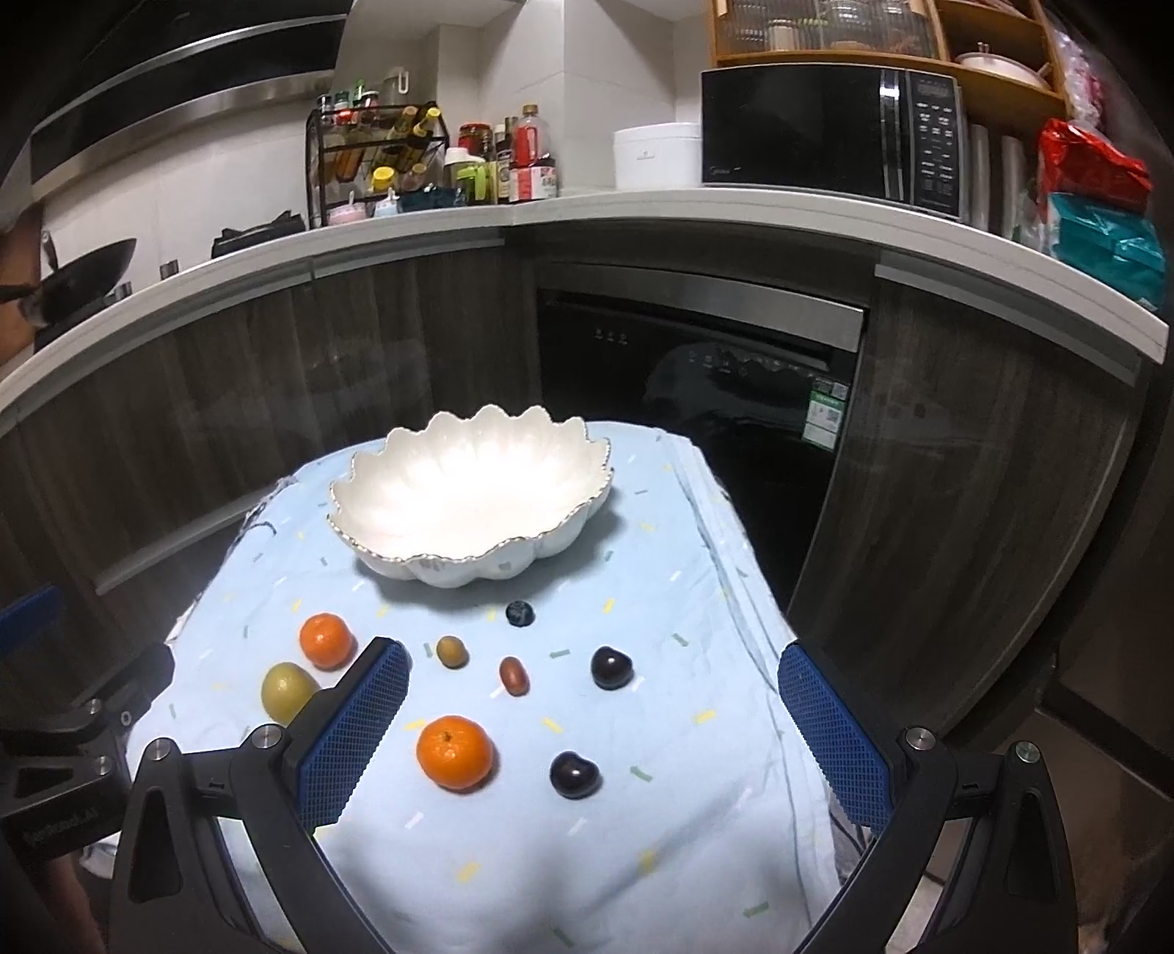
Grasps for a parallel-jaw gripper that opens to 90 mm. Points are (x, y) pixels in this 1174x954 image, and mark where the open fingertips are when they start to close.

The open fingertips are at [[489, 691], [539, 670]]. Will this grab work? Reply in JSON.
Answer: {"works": true}

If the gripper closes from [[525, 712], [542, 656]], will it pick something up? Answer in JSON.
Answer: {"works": false, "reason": "slips"}

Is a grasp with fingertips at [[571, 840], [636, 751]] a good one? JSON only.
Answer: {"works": false, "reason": "slips"}

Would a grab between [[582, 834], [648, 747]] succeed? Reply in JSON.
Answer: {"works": false, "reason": "misses"}

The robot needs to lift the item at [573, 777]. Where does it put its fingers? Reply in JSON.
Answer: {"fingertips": [[533, 787], [616, 769]]}

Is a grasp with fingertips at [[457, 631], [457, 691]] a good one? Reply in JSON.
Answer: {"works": true}

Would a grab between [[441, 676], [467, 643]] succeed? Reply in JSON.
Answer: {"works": true}

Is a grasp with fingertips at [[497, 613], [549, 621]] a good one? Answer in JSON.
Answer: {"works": true}

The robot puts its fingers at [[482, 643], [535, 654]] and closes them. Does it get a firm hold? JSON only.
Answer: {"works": false, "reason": "misses"}

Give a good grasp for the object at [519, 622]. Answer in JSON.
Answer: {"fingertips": [[495, 625], [548, 613]]}

